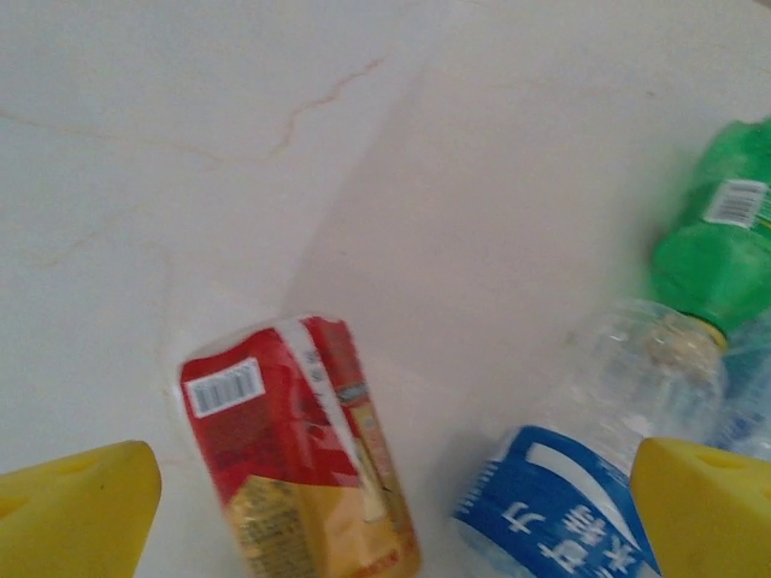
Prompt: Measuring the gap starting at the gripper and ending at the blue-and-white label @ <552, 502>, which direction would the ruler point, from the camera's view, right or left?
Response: Right.

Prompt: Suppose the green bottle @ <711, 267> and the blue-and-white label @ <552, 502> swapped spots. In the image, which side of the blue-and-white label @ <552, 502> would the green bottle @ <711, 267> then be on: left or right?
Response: Left.

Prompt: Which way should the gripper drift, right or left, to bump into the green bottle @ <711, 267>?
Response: Right.

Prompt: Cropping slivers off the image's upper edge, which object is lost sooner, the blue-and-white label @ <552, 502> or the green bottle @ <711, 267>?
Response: The green bottle.

